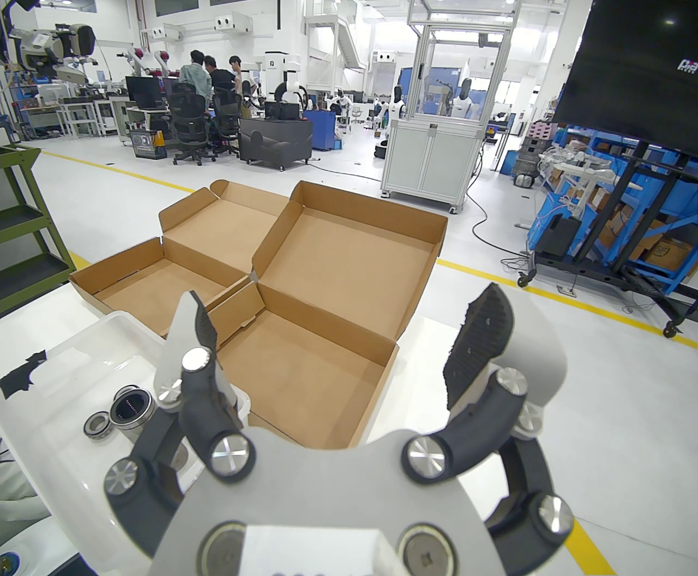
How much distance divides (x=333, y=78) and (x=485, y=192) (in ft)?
14.132

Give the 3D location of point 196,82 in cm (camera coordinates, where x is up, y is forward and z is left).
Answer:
(252.2, 329.8, 188.4)

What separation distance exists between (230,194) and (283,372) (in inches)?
22.26

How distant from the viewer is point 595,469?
0.831 meters

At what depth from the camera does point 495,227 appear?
262.1cm

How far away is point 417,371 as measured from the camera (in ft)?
1.545

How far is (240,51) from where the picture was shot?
226.24 inches

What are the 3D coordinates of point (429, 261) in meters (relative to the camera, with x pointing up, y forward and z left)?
(0.024, 0.468, -0.162)

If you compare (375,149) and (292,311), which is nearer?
(292,311)

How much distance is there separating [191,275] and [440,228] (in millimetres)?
583

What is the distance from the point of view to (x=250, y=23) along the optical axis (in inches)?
216.84

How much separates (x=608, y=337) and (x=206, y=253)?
2.081 m

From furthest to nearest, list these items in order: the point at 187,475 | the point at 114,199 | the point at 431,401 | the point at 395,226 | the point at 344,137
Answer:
the point at 344,137 → the point at 114,199 → the point at 395,226 → the point at 431,401 → the point at 187,475

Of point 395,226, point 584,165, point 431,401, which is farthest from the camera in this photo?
point 584,165

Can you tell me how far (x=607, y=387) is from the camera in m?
1.122

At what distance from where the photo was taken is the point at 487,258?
2.082 metres

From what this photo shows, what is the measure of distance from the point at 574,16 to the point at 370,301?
5958 mm

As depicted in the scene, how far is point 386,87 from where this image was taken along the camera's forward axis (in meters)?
5.666

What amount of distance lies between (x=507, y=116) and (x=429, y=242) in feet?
20.641

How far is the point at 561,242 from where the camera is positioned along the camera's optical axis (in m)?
1.753

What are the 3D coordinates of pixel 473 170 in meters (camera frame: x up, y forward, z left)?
(1.067, 2.605, -1.366)

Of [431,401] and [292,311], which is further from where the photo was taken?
[292,311]

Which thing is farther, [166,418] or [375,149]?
[375,149]
